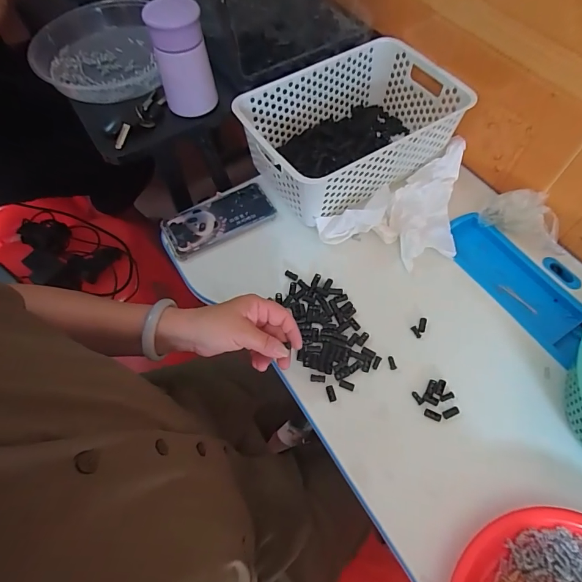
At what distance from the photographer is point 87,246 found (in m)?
0.810

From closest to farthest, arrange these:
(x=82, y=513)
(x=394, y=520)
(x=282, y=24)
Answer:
1. (x=82, y=513)
2. (x=394, y=520)
3. (x=282, y=24)

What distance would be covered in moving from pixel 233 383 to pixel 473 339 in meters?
0.336

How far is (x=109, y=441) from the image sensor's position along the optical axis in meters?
0.260

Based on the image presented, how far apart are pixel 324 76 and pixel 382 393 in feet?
1.684

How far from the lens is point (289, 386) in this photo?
462 millimetres

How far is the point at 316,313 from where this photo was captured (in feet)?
1.667

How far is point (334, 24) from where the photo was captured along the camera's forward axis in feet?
2.334

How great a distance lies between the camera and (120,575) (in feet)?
0.685

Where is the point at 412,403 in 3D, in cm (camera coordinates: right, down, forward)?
(14.5, 13.4, 45.1)

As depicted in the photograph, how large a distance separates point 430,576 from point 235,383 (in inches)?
12.73

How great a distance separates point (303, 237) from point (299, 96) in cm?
24.6

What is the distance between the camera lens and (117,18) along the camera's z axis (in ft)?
2.325

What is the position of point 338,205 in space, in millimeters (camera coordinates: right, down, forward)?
(70, -127, 562)

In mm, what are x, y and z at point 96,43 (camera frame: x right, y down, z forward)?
(-358, -457, 699)

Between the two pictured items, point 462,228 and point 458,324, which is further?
point 462,228

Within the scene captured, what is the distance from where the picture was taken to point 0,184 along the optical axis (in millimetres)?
941

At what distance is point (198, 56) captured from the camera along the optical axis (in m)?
0.518

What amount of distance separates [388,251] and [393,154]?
136 mm

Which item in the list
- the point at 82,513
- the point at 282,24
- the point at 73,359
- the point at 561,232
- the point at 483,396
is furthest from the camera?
the point at 282,24

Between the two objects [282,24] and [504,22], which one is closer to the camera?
[504,22]

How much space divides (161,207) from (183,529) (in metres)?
1.433
